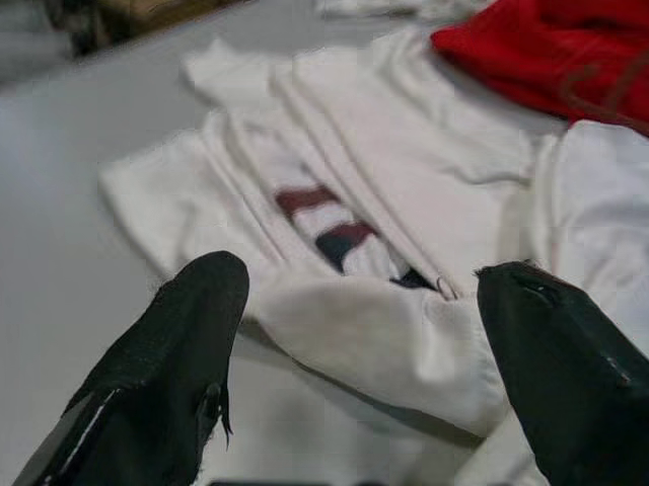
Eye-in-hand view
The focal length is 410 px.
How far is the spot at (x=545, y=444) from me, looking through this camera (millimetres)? 73 mm.
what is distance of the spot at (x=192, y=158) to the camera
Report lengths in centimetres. 28.1 cm.
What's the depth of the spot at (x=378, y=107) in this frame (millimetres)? 323 mm.
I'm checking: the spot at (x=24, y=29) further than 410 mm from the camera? Yes.
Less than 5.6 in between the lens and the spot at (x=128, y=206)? No.
